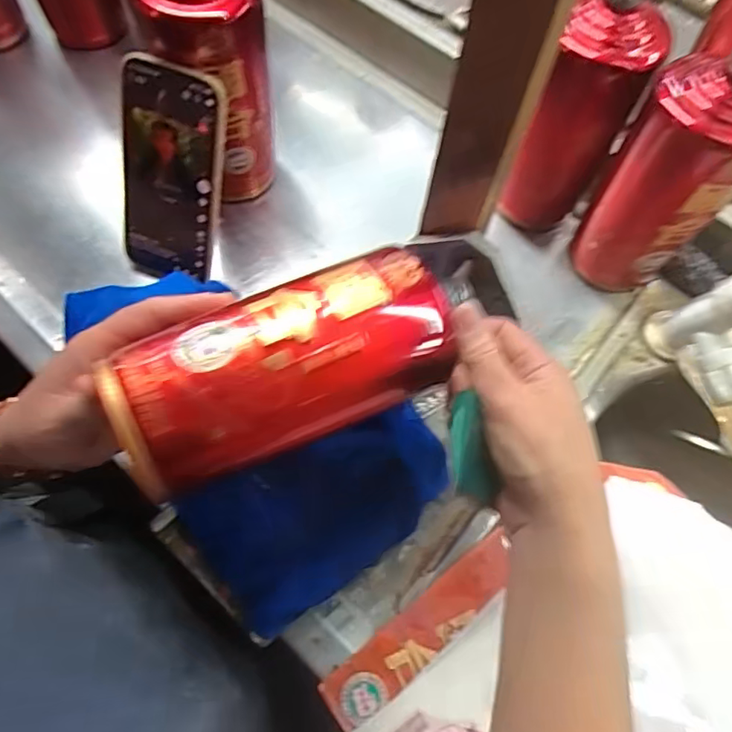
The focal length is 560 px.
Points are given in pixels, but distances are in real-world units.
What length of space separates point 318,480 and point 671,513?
0.828ft

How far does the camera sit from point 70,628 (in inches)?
10.05

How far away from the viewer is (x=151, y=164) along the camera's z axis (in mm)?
395

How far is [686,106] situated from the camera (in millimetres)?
349

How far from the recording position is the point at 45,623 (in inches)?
9.77

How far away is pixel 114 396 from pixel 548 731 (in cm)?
23.7

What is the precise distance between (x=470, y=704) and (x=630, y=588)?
5.29 inches

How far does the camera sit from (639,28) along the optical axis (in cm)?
35.3

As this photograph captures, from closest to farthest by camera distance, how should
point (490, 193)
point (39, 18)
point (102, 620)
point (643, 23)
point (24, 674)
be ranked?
point (24, 674) < point (102, 620) < point (490, 193) < point (643, 23) < point (39, 18)

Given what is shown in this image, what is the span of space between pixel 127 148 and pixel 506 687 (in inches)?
16.07

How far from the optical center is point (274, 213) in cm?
48.9

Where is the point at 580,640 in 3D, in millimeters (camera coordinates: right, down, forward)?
(96, 123, 249)

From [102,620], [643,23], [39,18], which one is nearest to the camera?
[102,620]

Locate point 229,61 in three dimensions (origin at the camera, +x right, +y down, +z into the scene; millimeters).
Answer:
(-90, -200, 365)

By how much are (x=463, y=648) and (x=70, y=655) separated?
221 mm

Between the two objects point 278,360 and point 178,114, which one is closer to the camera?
point 278,360

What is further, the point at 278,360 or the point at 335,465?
the point at 335,465

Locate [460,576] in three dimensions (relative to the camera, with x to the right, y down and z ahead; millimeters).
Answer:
(62, 139, 365)

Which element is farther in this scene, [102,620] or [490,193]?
[490,193]

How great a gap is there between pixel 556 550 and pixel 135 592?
0.224 m

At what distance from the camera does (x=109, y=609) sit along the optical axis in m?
0.282

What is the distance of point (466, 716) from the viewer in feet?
1.075

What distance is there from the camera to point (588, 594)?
0.826 feet
